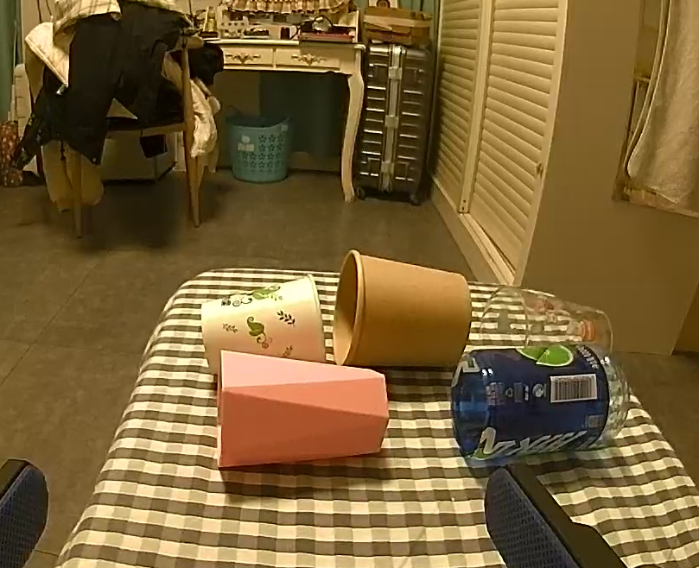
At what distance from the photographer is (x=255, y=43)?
2101 mm

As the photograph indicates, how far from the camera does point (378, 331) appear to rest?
0.367m

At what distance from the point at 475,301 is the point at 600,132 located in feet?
2.946

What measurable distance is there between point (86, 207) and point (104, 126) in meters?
0.532

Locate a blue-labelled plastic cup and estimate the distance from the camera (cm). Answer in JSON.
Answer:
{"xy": [536, 407], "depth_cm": 30.1}

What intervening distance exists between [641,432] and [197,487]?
0.324m

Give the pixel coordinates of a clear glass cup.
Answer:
(545,318)

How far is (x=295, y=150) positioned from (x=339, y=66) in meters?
0.614

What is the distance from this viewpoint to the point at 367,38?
7.196ft

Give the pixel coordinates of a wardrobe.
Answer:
(545,70)

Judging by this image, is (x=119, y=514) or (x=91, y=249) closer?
(x=119, y=514)

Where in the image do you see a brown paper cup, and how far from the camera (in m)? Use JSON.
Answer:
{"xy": [407, 309], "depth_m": 0.370}

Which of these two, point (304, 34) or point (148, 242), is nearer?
point (148, 242)

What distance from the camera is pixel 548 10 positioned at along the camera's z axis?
1258 millimetres

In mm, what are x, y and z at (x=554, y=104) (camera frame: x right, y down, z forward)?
(492, -420, 1142)

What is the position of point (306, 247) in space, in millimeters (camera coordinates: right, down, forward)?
(-153, -131, 1890)

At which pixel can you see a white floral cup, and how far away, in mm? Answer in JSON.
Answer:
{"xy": [262, 320], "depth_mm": 354}

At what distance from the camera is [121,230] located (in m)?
1.898

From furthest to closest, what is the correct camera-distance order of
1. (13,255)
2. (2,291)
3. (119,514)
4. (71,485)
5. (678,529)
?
(13,255)
(2,291)
(71,485)
(678,529)
(119,514)

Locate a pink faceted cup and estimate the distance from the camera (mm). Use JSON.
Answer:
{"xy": [299, 421], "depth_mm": 286}

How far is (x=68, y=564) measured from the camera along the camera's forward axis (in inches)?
8.54

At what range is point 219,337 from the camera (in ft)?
1.148

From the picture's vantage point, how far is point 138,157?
2233 mm
